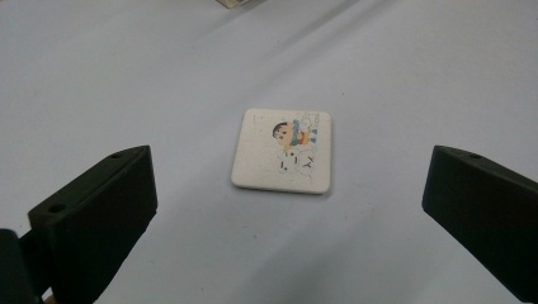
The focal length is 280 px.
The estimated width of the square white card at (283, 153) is 5.9 cm.
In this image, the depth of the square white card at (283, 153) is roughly 17.5 cm.
